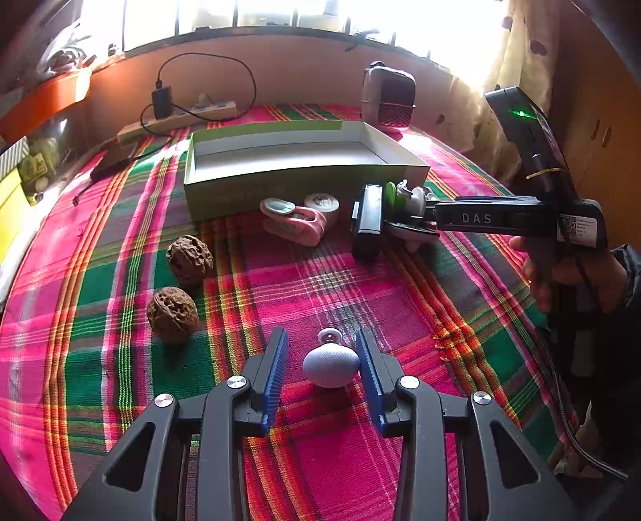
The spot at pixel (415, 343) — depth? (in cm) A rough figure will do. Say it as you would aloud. fourteen centimetres
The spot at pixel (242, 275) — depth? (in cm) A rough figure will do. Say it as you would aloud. fifteen centimetres
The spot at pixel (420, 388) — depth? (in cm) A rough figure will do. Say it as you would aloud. seven centimetres
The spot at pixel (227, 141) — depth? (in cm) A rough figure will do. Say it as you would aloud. twenty-six centimetres
